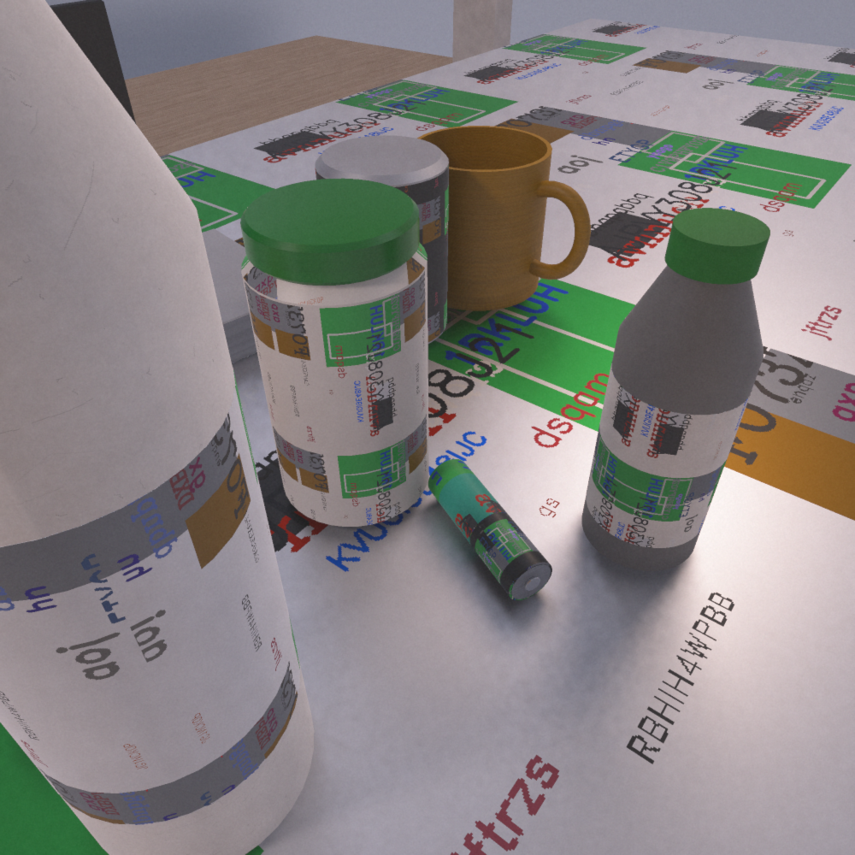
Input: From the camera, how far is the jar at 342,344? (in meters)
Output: 0.247m
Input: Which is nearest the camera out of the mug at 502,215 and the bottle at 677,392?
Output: the bottle
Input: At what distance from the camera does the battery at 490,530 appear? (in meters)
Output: 0.288m
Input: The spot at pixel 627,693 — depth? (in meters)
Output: 0.253m
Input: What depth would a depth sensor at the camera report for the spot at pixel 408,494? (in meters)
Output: 0.311m
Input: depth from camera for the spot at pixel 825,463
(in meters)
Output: 0.347m
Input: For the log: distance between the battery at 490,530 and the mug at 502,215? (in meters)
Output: 0.221m
